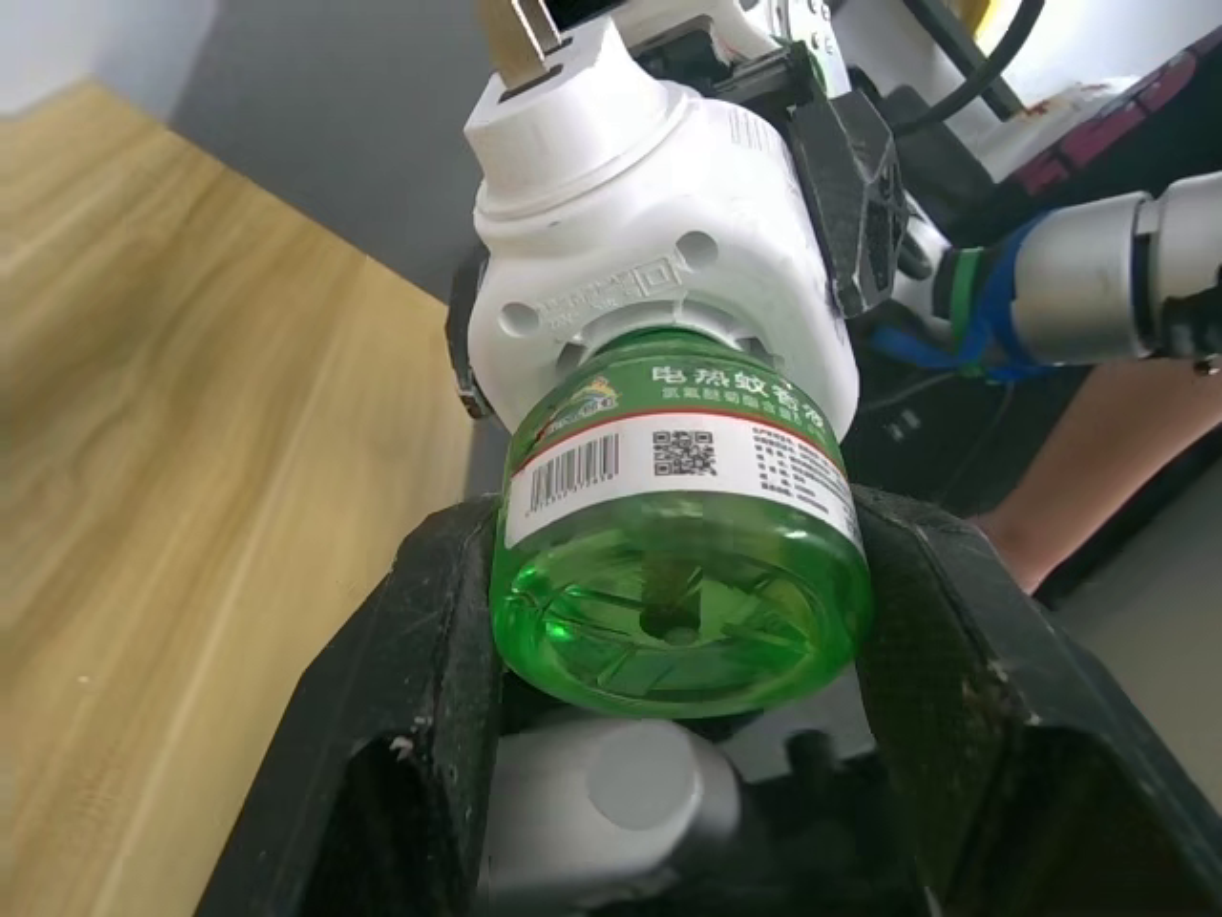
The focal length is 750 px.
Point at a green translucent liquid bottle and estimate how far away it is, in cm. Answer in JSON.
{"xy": [680, 574], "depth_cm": 7.2}
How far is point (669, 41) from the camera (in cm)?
15.8
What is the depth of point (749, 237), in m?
0.094
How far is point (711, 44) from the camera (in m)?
0.161
